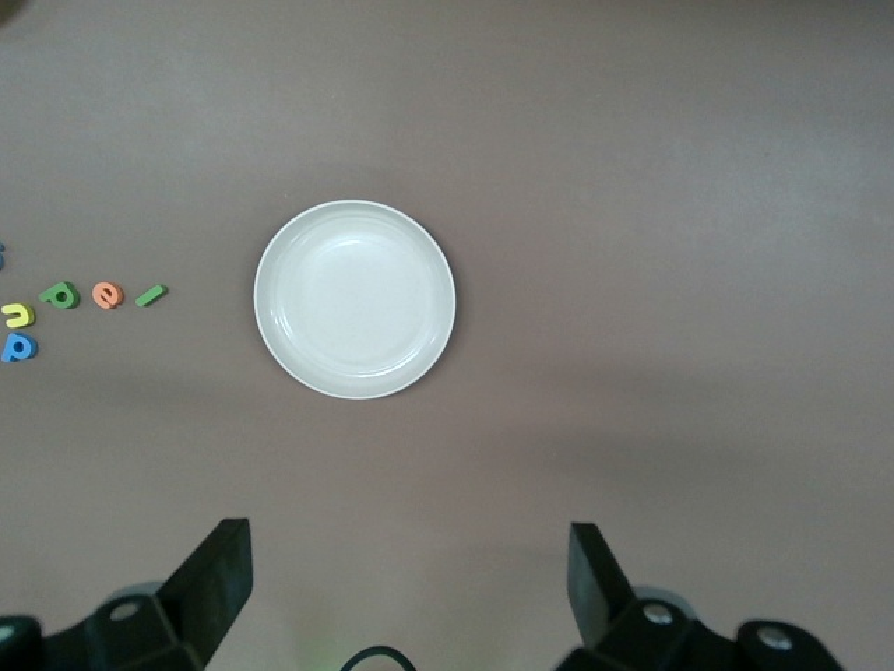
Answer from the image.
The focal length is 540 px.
How far left or right of the fingertips is the plate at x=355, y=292?
A. right by 8.2 centimetres
B. left by 8.2 centimetres
=> B. left by 8.2 centimetres
For the gripper to line up with the plate, what vertical move in the end effector's frame is needed?
A. down by 6.0 centimetres
B. up by 6.0 centimetres
=> B. up by 6.0 centimetres
Determine the axial distance between the fingertips and the plate.
A. 190.8 centimetres
B. 87.3 centimetres
C. 39.9 centimetres
=> C. 39.9 centimetres
